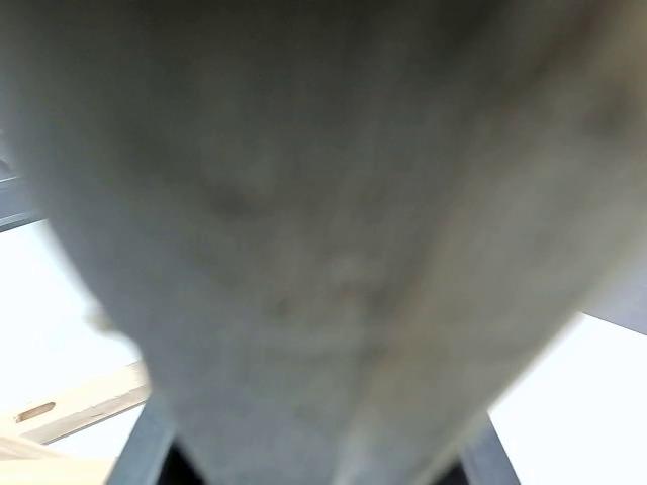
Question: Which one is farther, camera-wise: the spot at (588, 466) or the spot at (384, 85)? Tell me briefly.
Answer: Probably the spot at (588, 466).

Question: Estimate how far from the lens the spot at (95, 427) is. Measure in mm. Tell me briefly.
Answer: About 246 mm from the camera.

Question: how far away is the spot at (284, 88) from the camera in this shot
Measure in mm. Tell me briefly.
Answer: It's about 34 mm away.

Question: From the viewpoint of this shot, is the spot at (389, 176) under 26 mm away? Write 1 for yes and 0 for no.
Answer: 0

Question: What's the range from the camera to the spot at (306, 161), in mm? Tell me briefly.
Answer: It's 37 mm away.

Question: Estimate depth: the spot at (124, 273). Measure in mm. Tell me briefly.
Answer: The camera is 41 mm from the spot at (124, 273).

